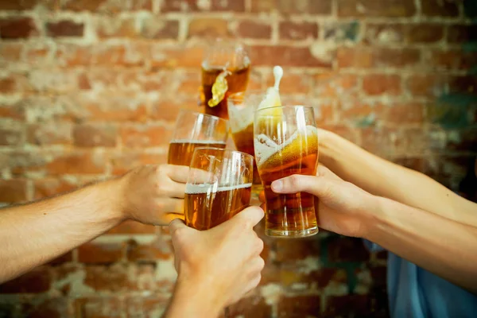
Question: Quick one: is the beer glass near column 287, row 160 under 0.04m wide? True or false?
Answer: False.

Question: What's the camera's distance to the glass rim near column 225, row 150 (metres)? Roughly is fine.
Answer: That's 0.55m.

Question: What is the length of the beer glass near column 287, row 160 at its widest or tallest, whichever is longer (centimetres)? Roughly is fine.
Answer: I make the beer glass near column 287, row 160 about 17cm.

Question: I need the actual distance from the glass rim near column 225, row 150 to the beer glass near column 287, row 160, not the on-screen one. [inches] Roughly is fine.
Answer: About 3in.

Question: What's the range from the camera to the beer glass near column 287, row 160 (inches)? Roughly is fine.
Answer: Roughly 23in.

